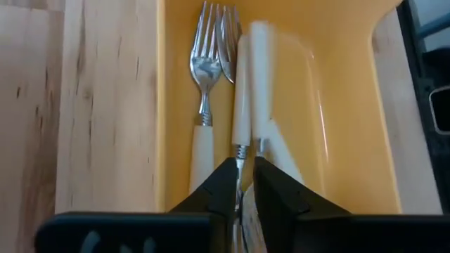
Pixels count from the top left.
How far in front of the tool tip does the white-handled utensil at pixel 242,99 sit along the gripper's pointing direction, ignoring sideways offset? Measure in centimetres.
6.0

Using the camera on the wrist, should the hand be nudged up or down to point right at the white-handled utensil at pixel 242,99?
up

